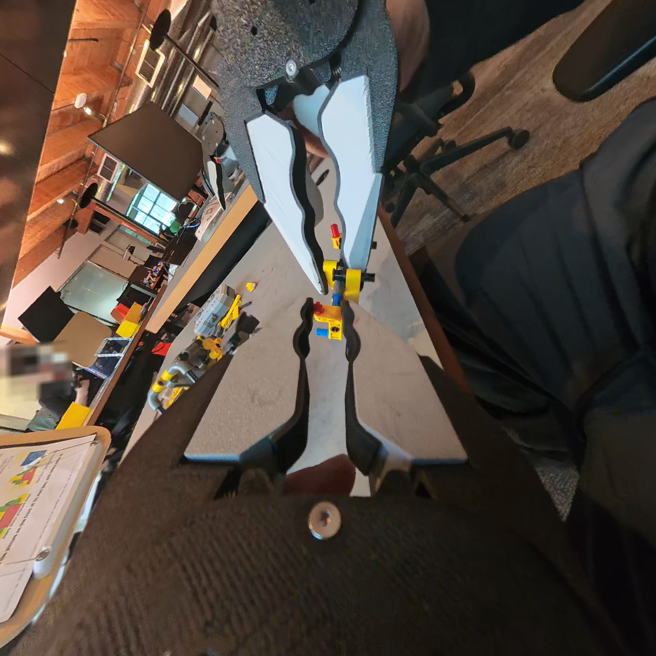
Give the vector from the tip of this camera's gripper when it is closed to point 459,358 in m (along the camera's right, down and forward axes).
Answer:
(0.156, 0.052, 0.174)

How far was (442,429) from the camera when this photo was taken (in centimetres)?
7.0

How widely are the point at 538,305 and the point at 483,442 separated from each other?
8.30 inches

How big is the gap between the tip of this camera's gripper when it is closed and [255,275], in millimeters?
392

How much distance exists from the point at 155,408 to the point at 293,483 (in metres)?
0.188

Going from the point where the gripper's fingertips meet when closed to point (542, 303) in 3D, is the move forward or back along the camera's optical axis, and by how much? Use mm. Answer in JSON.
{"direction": "forward", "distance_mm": 70}

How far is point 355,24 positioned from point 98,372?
89.65 inches

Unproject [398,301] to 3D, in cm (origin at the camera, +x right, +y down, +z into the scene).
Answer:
(5.1, -1.9, 19.8)

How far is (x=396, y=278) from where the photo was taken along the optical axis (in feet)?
0.690

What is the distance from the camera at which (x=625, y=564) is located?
15.3cm

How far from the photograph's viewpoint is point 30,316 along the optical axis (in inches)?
58.06

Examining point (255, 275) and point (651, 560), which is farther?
point (255, 275)

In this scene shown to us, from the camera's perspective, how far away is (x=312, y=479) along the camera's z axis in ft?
0.333

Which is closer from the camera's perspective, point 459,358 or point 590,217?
point 590,217

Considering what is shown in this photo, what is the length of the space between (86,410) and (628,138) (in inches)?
92.88

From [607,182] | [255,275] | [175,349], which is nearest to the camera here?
[607,182]

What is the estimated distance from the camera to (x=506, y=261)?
255 mm

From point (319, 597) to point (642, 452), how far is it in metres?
0.218

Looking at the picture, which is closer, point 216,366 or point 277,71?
point 216,366

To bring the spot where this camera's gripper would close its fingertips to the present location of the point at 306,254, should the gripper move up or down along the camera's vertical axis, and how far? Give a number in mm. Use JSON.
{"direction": "up", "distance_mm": 29}

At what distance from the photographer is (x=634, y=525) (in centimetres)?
15.5

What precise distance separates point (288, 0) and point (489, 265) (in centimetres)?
24.3

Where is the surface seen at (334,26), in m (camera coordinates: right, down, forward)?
(0.003, -0.131, 0.119)

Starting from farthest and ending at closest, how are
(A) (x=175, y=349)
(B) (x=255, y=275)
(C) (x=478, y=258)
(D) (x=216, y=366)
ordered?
(A) (x=175, y=349) > (B) (x=255, y=275) > (C) (x=478, y=258) > (D) (x=216, y=366)

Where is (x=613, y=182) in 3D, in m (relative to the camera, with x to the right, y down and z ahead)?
(0.206, -0.105, 0.199)

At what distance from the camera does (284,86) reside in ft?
0.461

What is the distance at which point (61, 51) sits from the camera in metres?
2.700
